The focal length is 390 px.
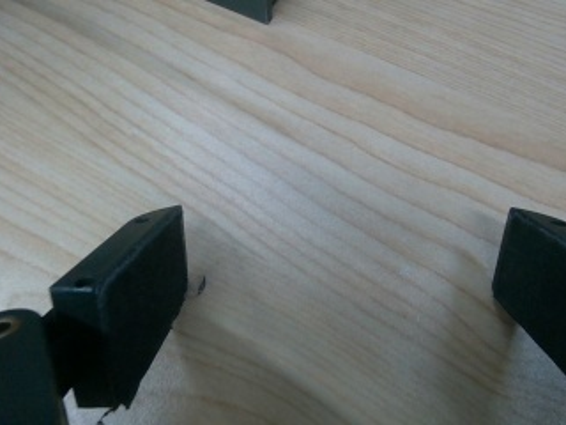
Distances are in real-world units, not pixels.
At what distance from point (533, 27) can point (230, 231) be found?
0.140 meters

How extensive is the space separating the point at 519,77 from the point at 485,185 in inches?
1.96

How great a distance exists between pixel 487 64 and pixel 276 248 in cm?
10.3

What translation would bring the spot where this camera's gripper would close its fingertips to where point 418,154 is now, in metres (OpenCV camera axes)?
(0.028, -0.024, 0.007)

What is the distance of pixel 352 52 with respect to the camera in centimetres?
14.1

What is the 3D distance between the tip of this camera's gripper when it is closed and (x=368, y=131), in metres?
0.037

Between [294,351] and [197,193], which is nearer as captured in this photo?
[294,351]

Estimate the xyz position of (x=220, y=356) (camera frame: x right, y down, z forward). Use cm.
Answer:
(-1.5, 3.5, 9.5)

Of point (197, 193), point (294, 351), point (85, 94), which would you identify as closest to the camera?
point (294, 351)

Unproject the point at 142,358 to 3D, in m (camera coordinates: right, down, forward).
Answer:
(-0.026, 0.027, 0.073)

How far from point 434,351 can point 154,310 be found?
6.6cm

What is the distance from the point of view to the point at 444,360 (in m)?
0.091

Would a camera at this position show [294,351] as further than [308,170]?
No

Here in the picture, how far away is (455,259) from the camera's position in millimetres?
102

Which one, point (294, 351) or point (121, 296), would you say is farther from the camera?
point (294, 351)

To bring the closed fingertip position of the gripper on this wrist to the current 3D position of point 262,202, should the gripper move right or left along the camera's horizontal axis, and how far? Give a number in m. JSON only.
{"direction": "left", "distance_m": 0.020}

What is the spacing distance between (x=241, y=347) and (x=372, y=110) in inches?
3.34

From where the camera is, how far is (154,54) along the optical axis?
14.5 centimetres

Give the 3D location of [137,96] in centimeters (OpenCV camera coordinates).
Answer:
(-5.1, -4.0, 13.6)

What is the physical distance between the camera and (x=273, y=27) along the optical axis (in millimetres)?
149

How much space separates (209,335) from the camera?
97 mm

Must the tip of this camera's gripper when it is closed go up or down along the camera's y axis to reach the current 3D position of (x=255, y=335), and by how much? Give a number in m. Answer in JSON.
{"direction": "down", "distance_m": 0.024}

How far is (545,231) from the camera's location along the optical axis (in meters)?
0.073

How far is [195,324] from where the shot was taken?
0.324ft

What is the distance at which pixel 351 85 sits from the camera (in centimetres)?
13.3

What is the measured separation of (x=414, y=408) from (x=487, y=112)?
0.095m

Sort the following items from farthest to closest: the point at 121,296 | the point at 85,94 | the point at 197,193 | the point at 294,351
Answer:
the point at 85,94, the point at 197,193, the point at 294,351, the point at 121,296
